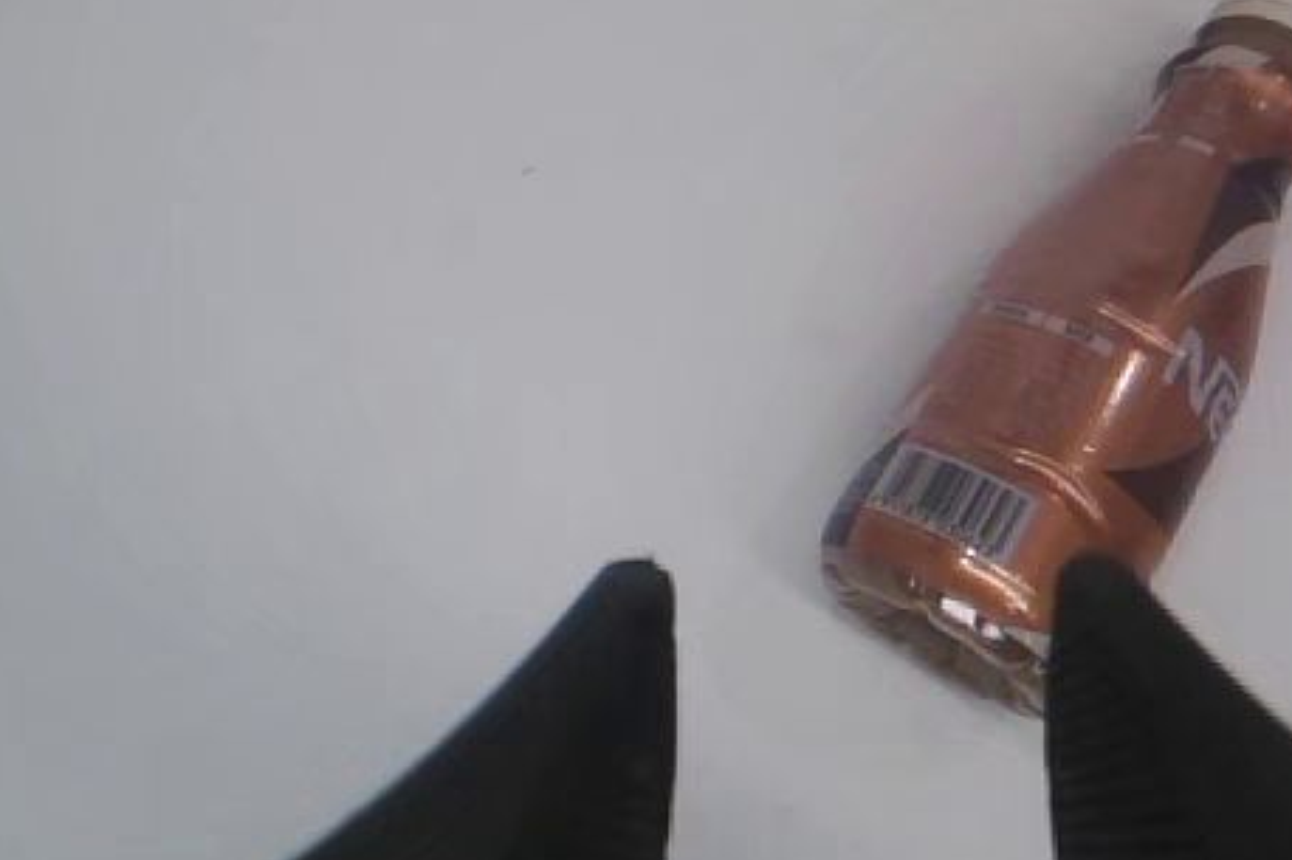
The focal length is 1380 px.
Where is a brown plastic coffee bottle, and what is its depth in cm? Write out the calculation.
Pixel: (1079, 407)
Endpoints: (1008, 247), (1242, 398)
Apparent size = √((1242 - 1008)² + (398 - 247)²) = 278 px
True size ≈ 5.2 cm
Depth = focal length × true size / apparent size = 1380 × 5.2 / 278 = 25.8 cm
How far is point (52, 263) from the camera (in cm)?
29.2
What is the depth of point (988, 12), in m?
0.34
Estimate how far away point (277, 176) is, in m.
0.30
